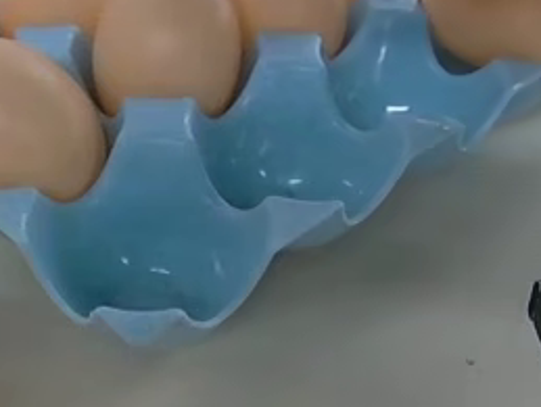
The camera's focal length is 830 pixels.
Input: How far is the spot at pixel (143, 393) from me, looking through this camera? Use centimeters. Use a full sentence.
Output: Seen from the camera, the spot at pixel (143, 393) lies at a depth of 17 cm.
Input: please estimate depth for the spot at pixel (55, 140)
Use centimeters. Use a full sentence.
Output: The spot at pixel (55, 140) has a depth from the camera of 18 cm.
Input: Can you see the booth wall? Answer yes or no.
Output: no
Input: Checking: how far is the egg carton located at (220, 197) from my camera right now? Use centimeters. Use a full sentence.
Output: From the look of it, the egg carton located at (220, 197) is 18 cm from the camera.
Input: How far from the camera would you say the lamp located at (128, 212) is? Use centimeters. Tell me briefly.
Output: I can't find the lamp in this picture.
